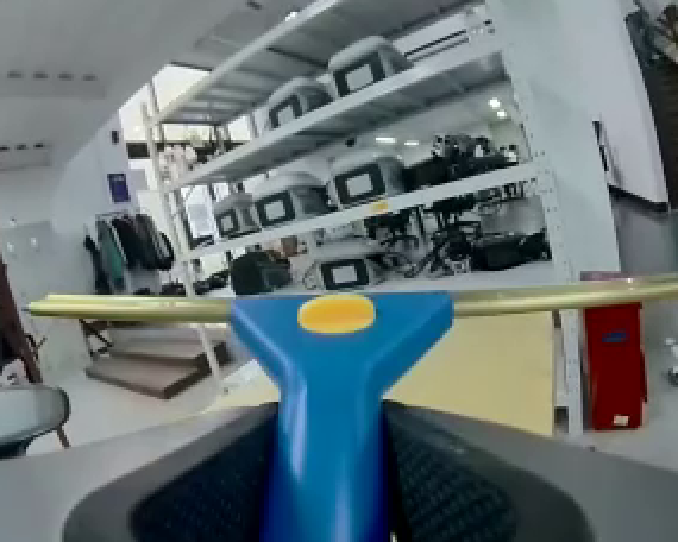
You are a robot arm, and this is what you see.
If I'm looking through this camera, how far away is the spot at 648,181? Around 2.69 meters
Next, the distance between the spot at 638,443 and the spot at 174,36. Around 3.56 meters
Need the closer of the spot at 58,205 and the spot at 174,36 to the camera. The spot at 174,36
